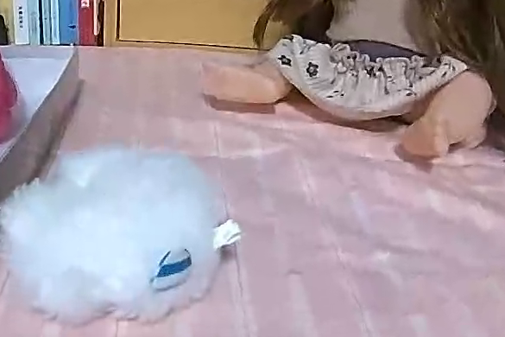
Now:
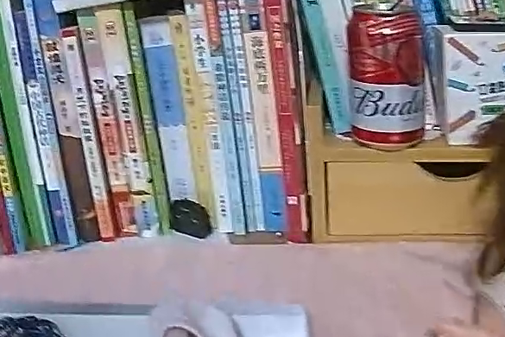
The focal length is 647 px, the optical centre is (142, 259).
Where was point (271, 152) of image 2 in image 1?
out of view
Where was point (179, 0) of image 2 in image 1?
out of view
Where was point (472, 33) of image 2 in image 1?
out of view
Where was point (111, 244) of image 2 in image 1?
out of view
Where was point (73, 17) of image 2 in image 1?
out of view
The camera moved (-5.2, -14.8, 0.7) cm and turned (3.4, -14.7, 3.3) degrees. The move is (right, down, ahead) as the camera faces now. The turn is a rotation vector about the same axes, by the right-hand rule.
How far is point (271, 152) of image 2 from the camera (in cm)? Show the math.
In image 1: out of view, so can't triangulate
Depth by eye ≈ 57.7 cm
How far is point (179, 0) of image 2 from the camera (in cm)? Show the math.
In image 1: out of view, so can't triangulate
Depth by eye ≈ 54.0 cm
